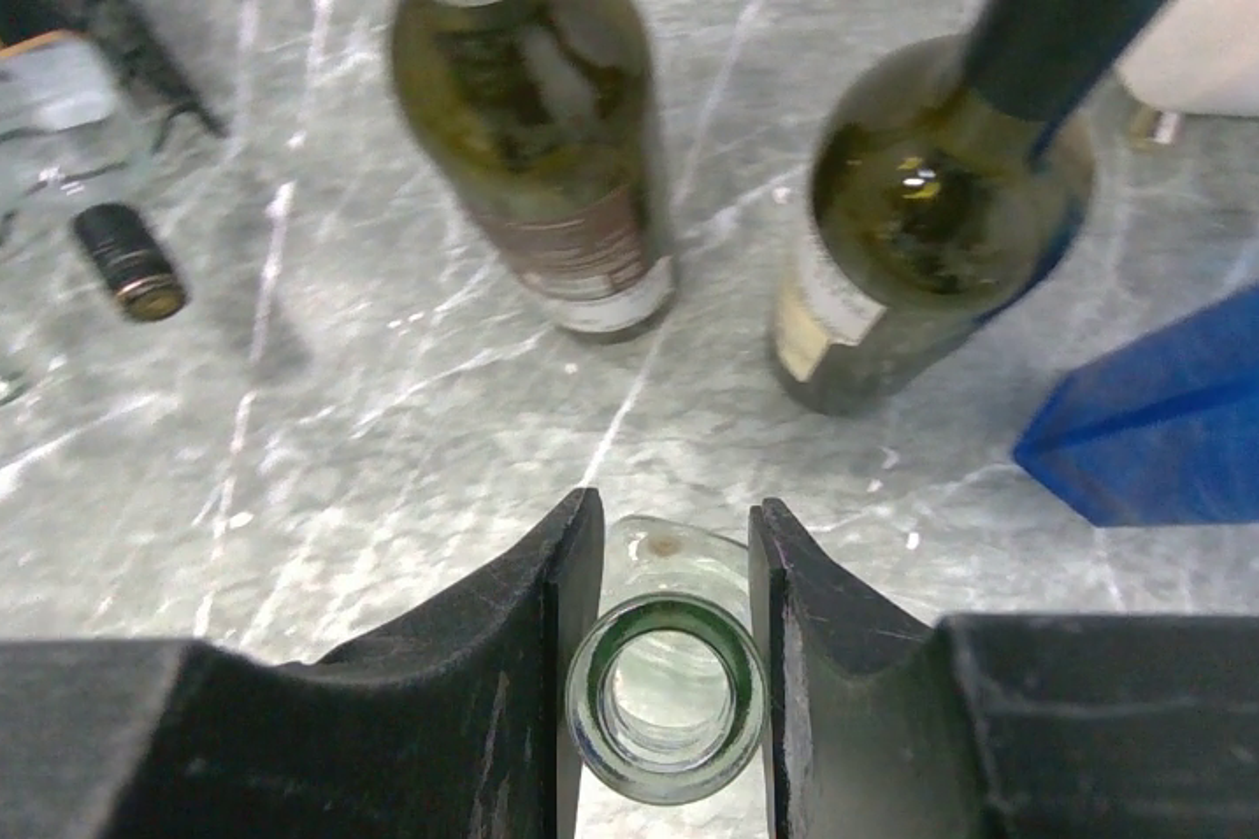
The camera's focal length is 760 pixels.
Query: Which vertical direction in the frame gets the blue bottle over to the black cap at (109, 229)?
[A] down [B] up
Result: [B] up
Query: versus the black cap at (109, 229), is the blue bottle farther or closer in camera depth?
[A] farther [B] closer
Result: [B] closer
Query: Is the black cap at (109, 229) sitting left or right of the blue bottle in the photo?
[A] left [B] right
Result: [A] left
